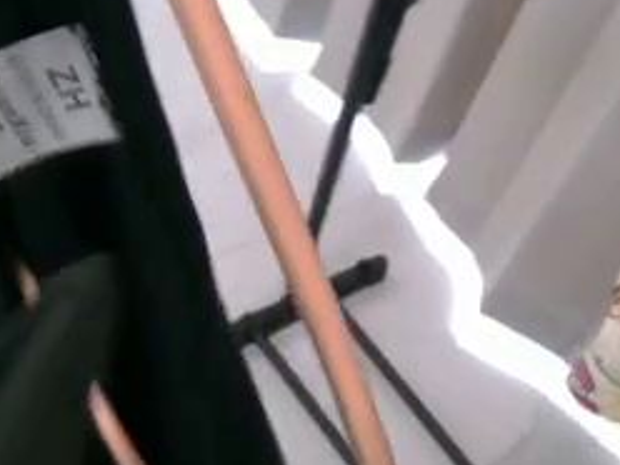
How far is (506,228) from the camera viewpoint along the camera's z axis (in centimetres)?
141.4

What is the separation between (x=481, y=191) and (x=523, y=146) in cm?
13.6

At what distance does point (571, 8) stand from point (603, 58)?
0.091m

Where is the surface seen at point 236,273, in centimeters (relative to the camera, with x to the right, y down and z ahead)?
(-12.0, 6.9, 133.8)

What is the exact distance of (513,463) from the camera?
121.7 centimetres

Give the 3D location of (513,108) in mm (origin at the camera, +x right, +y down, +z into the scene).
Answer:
(336, -203, 1340)

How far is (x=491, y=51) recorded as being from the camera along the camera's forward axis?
1.362 meters

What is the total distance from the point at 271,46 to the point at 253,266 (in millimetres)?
543

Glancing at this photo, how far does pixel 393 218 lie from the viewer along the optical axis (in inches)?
57.82

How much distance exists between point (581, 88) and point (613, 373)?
0.728 m

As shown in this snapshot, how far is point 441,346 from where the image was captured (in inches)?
52.01

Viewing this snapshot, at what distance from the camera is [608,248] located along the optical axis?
1244mm

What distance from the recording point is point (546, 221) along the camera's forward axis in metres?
1.331

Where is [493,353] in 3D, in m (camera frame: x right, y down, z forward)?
(0.305, 0.202, 1.327)

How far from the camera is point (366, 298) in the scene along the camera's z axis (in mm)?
1355

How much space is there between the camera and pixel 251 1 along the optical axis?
1.747 meters

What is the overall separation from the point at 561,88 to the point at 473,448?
571 mm
